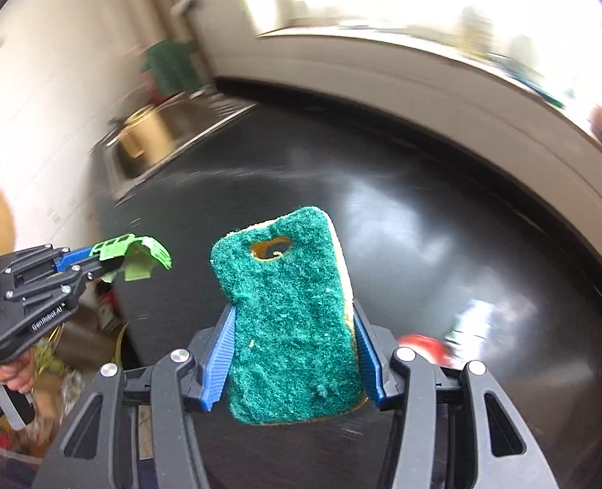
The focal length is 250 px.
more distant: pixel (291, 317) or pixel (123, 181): pixel (123, 181)
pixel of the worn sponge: (288, 317)
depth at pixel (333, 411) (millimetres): 83
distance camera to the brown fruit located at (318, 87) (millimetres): No brown fruit in this image
